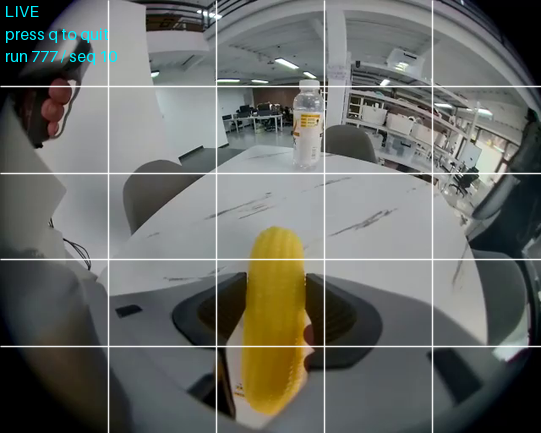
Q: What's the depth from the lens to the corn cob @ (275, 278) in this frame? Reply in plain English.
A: Looks like 89 millimeters.
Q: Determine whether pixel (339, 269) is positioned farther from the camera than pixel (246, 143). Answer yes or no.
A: no
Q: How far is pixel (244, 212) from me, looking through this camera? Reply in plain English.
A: Pixel (244, 212) sits about 218 millimeters away.
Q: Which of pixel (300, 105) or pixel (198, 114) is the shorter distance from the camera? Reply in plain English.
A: The nearer one is pixel (300, 105).
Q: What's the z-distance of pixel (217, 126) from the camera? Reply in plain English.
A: Close to 3596 millimeters.
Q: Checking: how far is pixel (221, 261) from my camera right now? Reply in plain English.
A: It's about 158 millimeters away.
